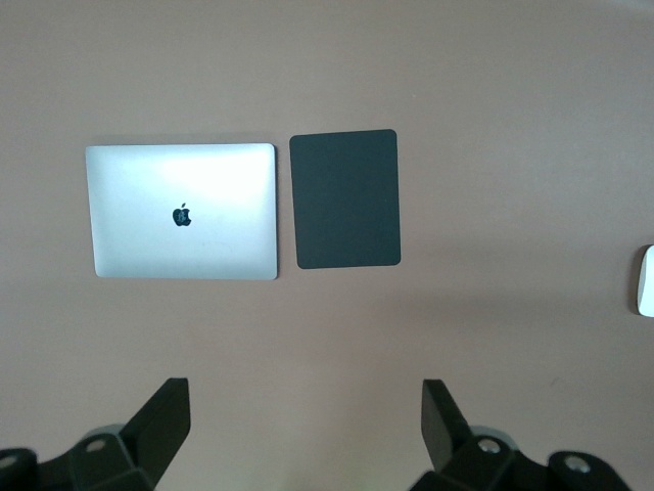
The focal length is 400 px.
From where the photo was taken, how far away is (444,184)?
23.85 inches

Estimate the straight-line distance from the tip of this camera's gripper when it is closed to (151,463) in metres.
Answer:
0.062

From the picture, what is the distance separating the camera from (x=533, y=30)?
0.569m

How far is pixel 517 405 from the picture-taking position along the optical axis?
0.649 meters

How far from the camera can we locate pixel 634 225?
1.964ft

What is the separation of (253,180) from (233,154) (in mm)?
50

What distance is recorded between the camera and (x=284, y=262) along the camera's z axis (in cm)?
63.6

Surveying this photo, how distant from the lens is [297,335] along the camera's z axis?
0.653 meters

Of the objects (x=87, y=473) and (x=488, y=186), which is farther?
(x=488, y=186)

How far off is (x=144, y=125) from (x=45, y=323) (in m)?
0.383

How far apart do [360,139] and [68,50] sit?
1.550 feet

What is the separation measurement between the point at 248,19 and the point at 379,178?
307 mm

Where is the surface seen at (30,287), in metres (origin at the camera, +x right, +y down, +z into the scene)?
(-0.510, 0.065, 0.667)

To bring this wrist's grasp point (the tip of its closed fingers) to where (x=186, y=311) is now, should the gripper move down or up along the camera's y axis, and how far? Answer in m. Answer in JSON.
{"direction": "down", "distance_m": 0.040}

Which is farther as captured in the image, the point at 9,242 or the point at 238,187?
the point at 9,242

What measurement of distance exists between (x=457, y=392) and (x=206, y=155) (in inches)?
21.81

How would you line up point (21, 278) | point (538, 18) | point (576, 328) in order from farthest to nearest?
point (21, 278) → point (576, 328) → point (538, 18)

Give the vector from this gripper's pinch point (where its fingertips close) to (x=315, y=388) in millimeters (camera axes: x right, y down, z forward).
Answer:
(-15, 170, 500)

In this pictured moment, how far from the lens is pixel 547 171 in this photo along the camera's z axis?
595mm

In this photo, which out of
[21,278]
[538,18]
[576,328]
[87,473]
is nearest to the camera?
[87,473]

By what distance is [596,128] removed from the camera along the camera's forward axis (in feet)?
1.911

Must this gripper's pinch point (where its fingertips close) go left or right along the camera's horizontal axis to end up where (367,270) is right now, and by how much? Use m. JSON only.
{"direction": "right", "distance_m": 0.069}

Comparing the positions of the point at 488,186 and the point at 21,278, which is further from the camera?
the point at 21,278

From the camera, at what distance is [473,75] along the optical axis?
1.909 ft

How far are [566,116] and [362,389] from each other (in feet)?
1.736

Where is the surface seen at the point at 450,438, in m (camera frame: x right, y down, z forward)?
(0.035, 0.055, 0.115)

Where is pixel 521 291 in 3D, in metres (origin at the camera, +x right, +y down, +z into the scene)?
(0.302, 0.065, 0.622)
